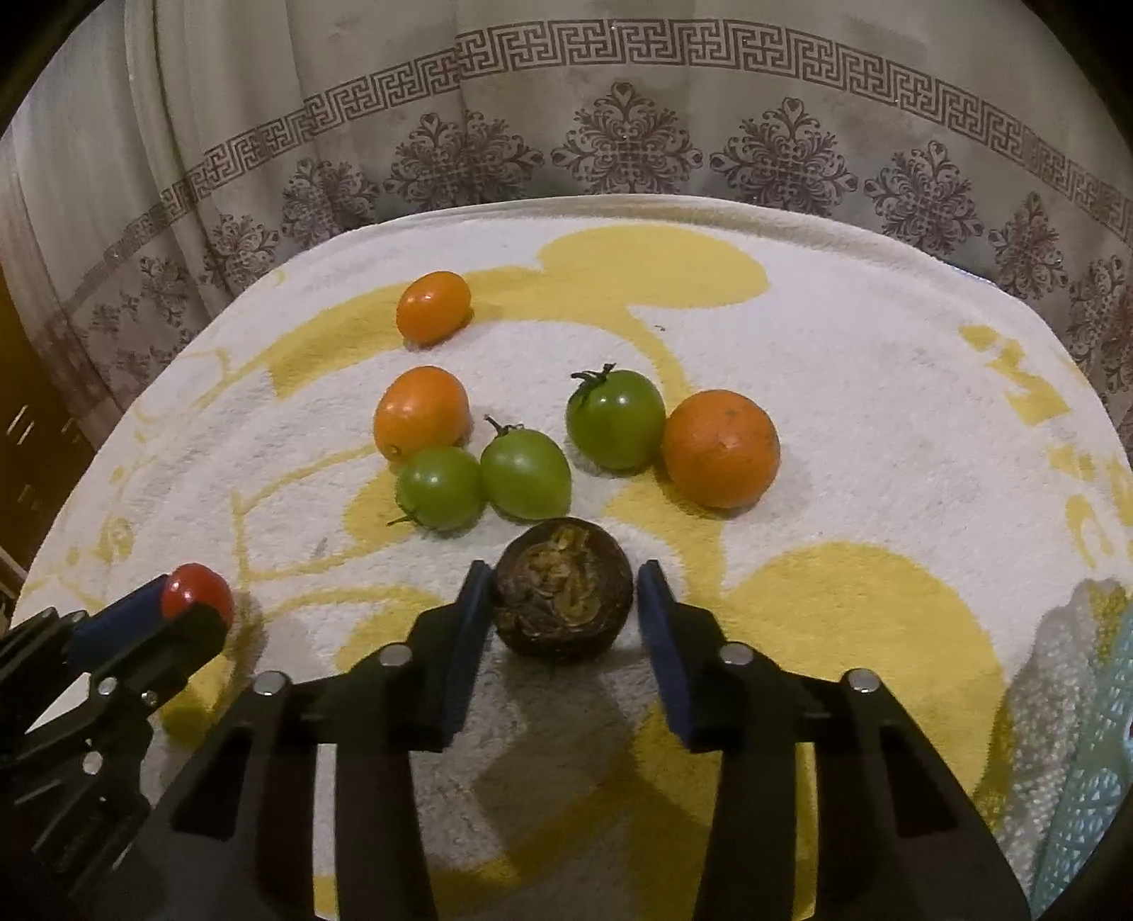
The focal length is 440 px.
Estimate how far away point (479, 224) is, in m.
0.328
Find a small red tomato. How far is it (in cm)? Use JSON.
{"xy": [198, 577], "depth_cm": 10.1}
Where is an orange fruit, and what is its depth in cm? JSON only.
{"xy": [717, 443], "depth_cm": 12.4}
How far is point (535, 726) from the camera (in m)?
0.103
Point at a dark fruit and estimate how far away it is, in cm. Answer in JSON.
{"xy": [564, 580], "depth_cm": 10.7}
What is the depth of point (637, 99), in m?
0.286
